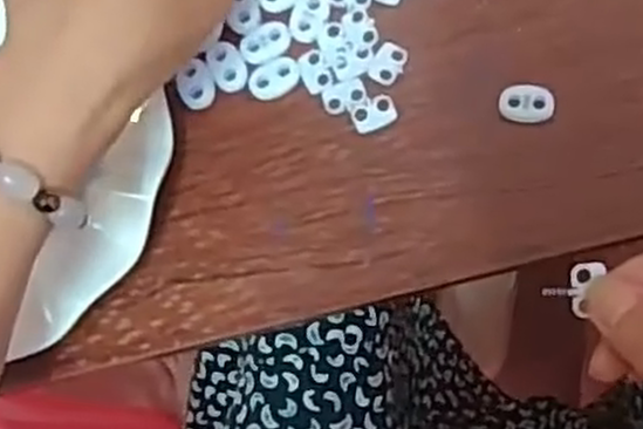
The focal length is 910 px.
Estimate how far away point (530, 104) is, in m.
0.379
